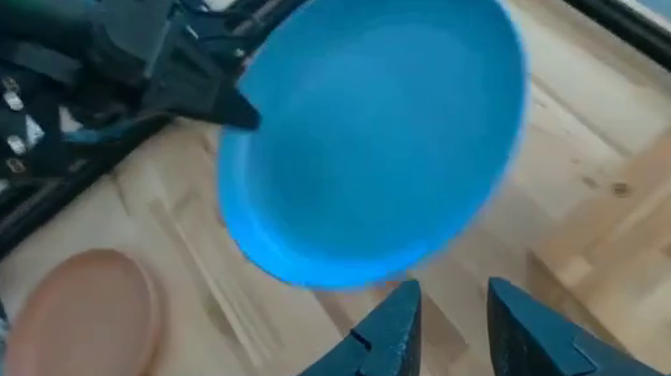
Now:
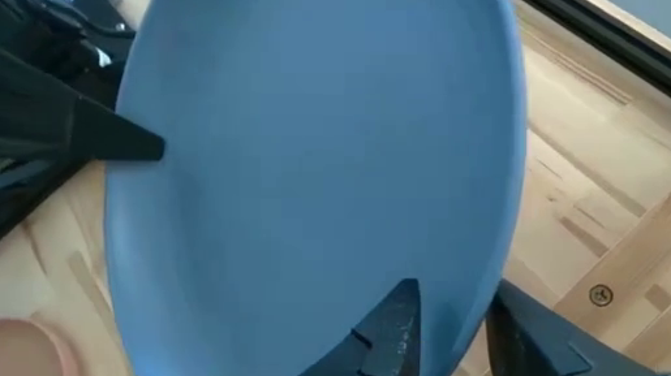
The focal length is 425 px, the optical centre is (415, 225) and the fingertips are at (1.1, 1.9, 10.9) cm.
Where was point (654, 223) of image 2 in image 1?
[661, 141]
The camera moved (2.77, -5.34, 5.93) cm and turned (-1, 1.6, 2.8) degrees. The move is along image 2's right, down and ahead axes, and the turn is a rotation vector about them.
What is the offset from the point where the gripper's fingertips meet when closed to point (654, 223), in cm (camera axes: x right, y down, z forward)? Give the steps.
In image 1: (661, 141)
Lens distortion: small
Corrected for the turn = (661, 141) rotated by (1, -1.6, -2.8) degrees = (642, 123)
Disparity in y = 123 - 223 = -100 px
Pixels from centre = 123 - 225 = -102 px
Depth = (focal length * move down - pixels from centre * move ahead) / disparity = (425 * (-5.34) - (-102) * 5.93) / (-100) = (-2269.5 - (-604.86)) / (-100) = -1664.64 / (-100) = 16.6 cm
Right of the camera = (x - centre x) * depth / focal length = (654 - 415) * 16.6 / 425 = 9.3 cm
Down from the camera = (y - centre y) * depth / focal length = (223 - 225) * 16.6 / 425 = -0.1 cm
From the fingertips = (right, down, depth) - fingertips = (9.3, -0.1, 16.6) - (1.1, 1.9, 10.9) = (8.2, -2.0, 5.7) cm
Between the fingers? no
